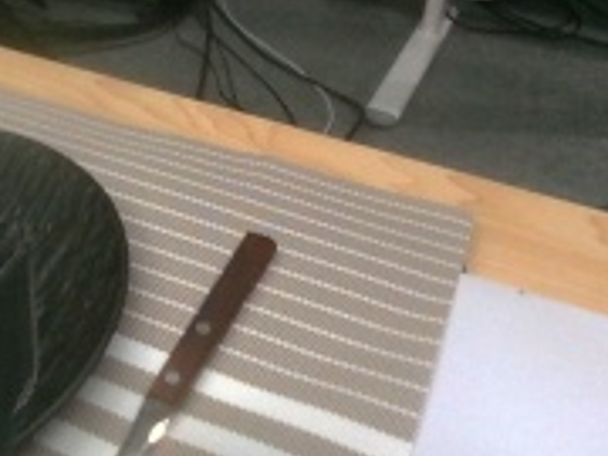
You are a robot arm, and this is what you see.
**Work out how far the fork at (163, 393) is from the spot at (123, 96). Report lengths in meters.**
0.245m

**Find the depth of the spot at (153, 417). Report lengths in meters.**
0.276m

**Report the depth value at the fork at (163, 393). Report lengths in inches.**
11.1in

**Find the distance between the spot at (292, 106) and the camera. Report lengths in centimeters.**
149.9cm

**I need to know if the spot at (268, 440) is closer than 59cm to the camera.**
yes

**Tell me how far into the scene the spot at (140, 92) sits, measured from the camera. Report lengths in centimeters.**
47.3cm

